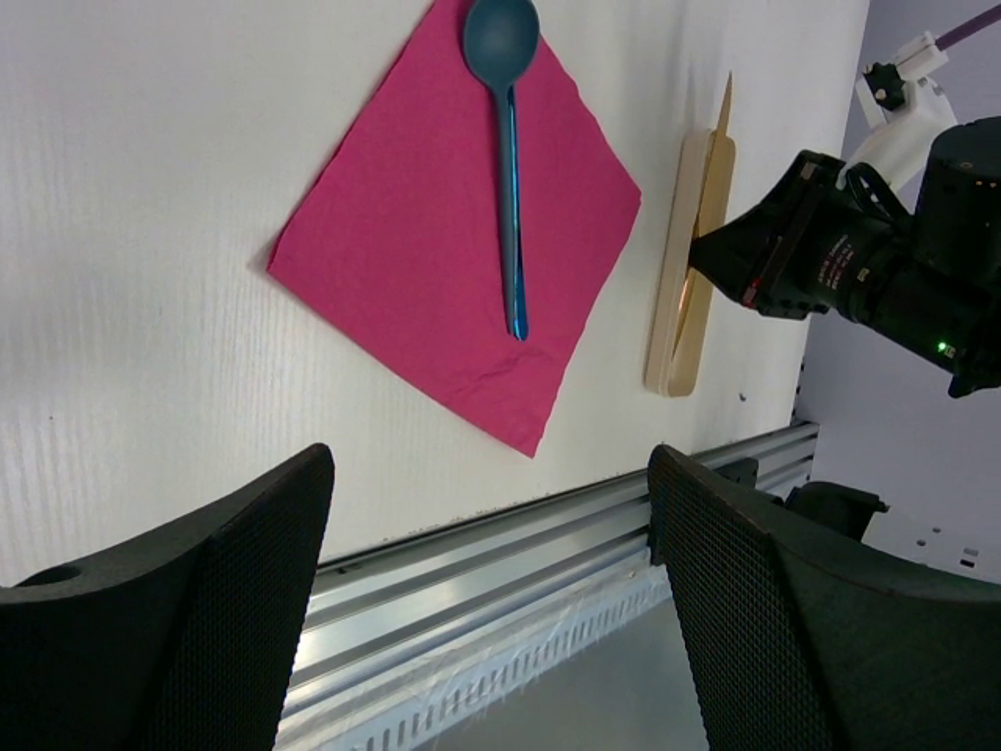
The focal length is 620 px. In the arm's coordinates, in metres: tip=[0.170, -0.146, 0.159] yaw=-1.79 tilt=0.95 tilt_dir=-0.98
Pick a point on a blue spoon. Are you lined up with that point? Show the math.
Blue spoon: pixel (502, 27)
Spot straight below the gripper: (239, 357)
Gap right in the picture ≈ 0.134 m
Gap up in the picture ≈ 0.147 m
Picture right, in the arm's axes = (cos(yaw), sin(yaw)) = (cos(-1.79), sin(-1.79)) = (-0.217, -0.976)
Picture up, in the arm's axes = (-sin(yaw), cos(yaw)) = (0.976, -0.217)
Move = gap right * picture right + gap up * picture up = 0.134 * (-0.217, -0.976) + 0.147 * (0.976, -0.217) = (0.114, -0.163) m
New position = tip + move = (0.170, -0.146) + (0.114, -0.163) = (0.284, -0.309) m
Distance to move = sqrt(0.114^2 + (-0.163)^2) = 0.199 m
Lined up (within 0.02 m)? 0.199 >= 0.02, so no
